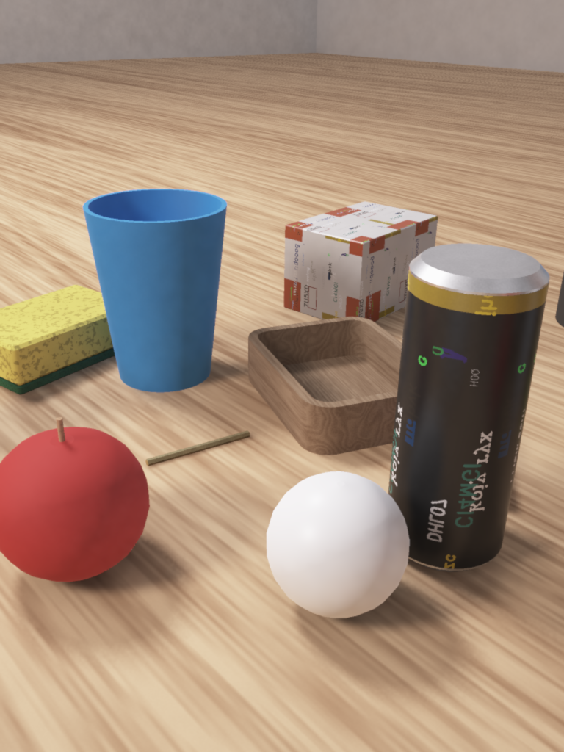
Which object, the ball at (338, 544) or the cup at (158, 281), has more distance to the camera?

the cup

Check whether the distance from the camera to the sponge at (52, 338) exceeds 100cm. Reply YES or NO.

NO

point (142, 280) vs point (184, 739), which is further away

point (142, 280)

